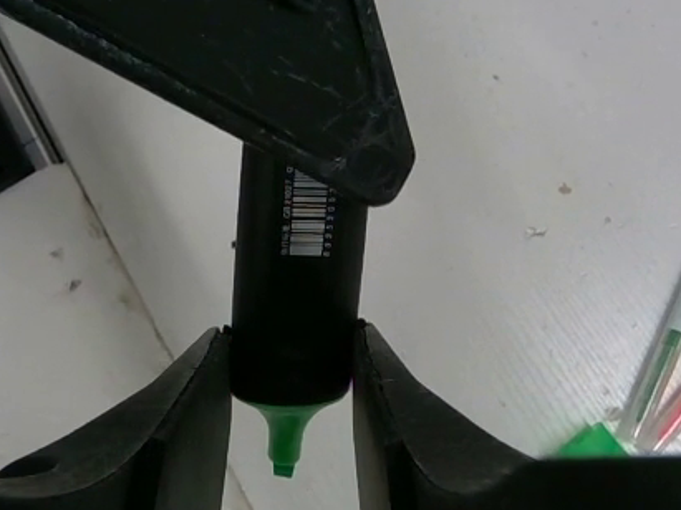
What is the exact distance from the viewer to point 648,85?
1.117 ft

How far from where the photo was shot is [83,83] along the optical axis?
1.173 feet

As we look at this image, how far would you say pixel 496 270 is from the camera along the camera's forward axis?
316 mm

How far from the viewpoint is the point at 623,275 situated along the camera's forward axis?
0.313 m

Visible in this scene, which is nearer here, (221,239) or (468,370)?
(468,370)

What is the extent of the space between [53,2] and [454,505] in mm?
87

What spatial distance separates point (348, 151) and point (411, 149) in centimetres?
1.3

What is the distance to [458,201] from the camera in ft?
1.073

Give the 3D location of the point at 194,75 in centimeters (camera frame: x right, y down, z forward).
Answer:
(-2.3, -2.8, 10.2)

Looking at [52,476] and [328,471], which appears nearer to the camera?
[52,476]

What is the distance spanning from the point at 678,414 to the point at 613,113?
5.90 inches

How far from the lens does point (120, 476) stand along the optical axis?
68 mm

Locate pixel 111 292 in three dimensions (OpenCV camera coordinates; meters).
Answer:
(-0.114, 0.018, 0.321)

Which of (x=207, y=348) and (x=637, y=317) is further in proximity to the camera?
(x=637, y=317)

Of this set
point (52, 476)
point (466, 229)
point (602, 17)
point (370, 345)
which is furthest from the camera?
point (602, 17)

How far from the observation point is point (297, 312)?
12.6 centimetres

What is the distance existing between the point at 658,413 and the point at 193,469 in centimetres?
26.0

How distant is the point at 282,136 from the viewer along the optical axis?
110 millimetres

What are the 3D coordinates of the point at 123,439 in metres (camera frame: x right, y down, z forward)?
(-0.028, 0.024, 0.083)

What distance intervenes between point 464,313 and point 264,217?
0.206 meters

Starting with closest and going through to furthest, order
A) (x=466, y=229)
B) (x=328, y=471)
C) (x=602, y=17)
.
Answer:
(x=328, y=471) → (x=466, y=229) → (x=602, y=17)

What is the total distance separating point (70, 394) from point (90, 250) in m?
0.072

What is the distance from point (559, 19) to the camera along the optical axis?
0.354 metres
